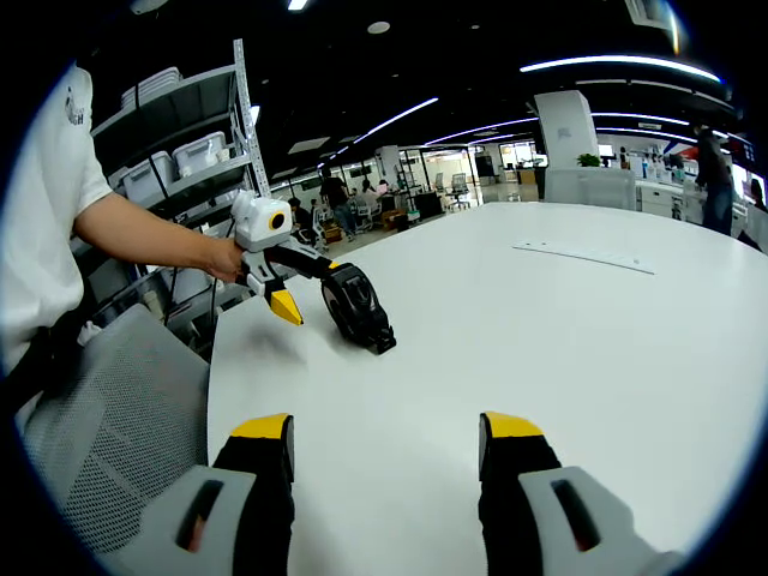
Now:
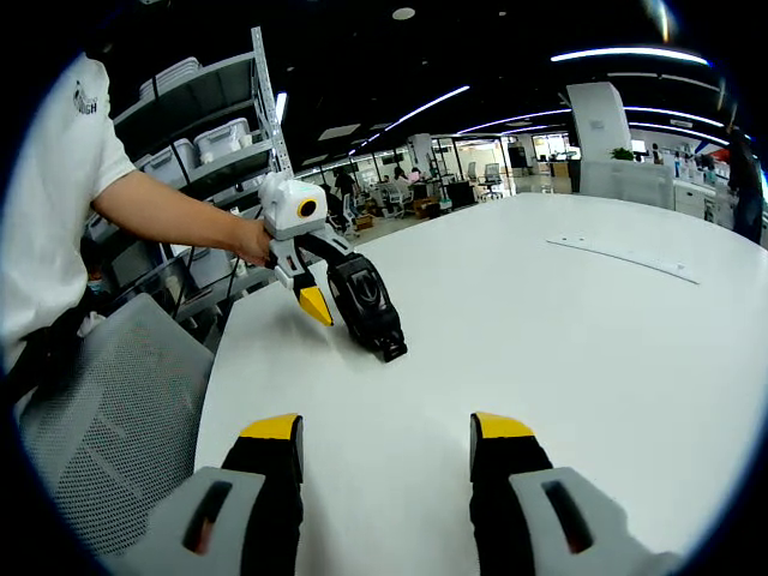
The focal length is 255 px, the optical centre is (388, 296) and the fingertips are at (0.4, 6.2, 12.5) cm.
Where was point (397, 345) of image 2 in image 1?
[388, 338]
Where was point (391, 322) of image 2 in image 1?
[381, 320]
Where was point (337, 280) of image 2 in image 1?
[332, 286]
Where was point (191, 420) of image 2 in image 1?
[193, 429]
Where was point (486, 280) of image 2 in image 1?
[461, 283]
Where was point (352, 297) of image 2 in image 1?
[347, 300]
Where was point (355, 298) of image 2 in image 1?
[350, 301]
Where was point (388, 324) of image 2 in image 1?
[378, 322]
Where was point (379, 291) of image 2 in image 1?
[370, 294]
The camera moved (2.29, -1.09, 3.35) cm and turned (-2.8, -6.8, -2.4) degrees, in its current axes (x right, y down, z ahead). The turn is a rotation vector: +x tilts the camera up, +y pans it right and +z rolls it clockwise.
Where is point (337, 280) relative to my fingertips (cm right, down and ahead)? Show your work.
In image 1: (332, 286)
Lens distortion: small
Corrected for the turn = (332, 286) rotated by (2.8, 6.8, 2.4) degrees = (364, 272)
Shift in x = 364 - 337 = 27 px
Pixels from centre = 364 - 388 = -24 px
Depth = (focal length * move right - pixels from centre * move ahead) / shift = (255 * 2.29 - (-24) * 3.35) / 27 = (583.95 - (-80.4)) / 27 = 664.35 / 27 = 24.6 cm
Right of the camera = (x - centre x) * depth / focal length = (337 - 388) * 24.6 / 255 = -4.9 cm
Down from the camera = (y - centre y) * depth / focal length = (280 - 296) * 24.6 / 255 = -1.5 cm
From the fingertips = (right, down, depth) - fingertips = (-4.9, -1.5, 24.6) - (0.4, 6.2, 12.5) = (-5.3, -7.7, 12.1) cm
Would closing now pinch that exact spot? no
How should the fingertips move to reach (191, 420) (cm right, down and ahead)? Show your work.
In image 1: (193, 429)
Lens distortion: too large to triangulate
Depth by eye ~ 20.9 cm
Right of the camera ~ -23.6 cm
Down from the camera ~ 14.8 cm
From the fingertips = (right, down, depth) - fingertips = (-23.6, 14.8, 20.9) - (0.4, 6.2, 12.5) = (-24.0, 8.6, 8.4) cm
Would closing now pinch that exact spot? no
